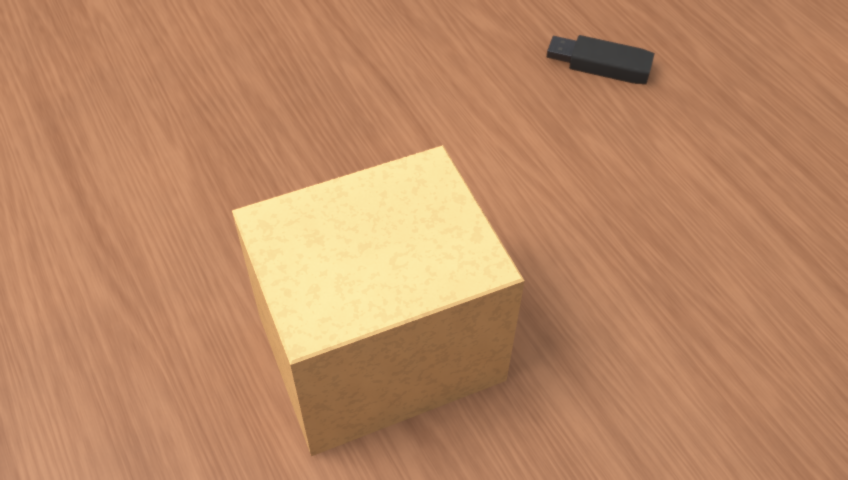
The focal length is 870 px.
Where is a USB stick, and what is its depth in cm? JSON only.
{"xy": [603, 58], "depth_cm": 41.1}
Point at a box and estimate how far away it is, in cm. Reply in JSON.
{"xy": [380, 295], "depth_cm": 26.1}
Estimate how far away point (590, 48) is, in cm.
41.5
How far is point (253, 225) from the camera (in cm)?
27.7
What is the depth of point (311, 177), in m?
0.377
